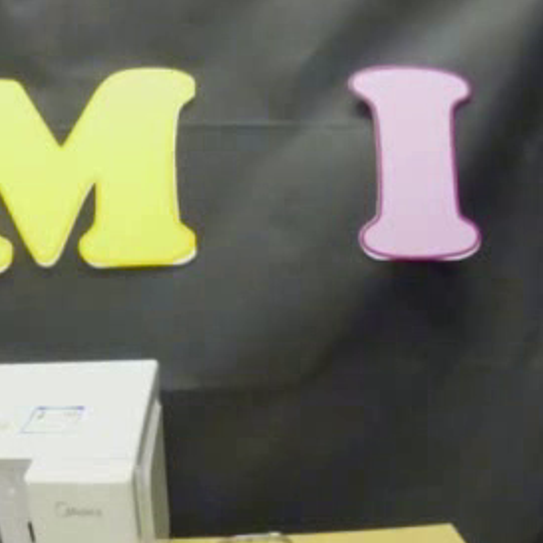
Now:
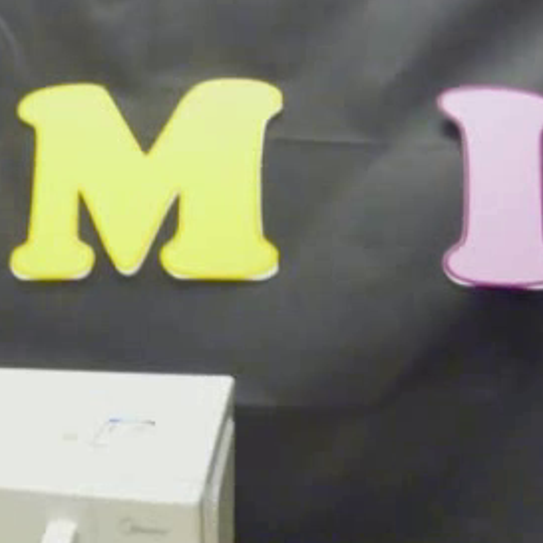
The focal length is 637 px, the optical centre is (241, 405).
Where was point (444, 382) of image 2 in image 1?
[365, 357]
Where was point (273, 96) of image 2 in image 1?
[186, 83]
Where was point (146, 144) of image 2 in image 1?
[61, 136]
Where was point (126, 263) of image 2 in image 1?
[45, 255]
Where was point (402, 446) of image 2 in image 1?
[328, 422]
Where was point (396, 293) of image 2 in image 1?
[314, 271]
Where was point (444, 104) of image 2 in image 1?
[355, 85]
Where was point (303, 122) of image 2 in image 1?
[216, 108]
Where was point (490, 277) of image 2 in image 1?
[406, 251]
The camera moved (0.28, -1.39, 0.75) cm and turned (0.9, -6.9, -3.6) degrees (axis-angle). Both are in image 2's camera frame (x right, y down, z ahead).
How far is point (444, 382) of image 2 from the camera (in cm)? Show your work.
Same point in image 1: (365, 357)
Lens distortion: too large to triangulate
Depth by eye ≈ 83.9 cm
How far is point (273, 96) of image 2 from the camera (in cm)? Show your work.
Same point in image 1: (186, 83)
Lens distortion: too large to triangulate
Depth by eye ≈ 76.2 cm
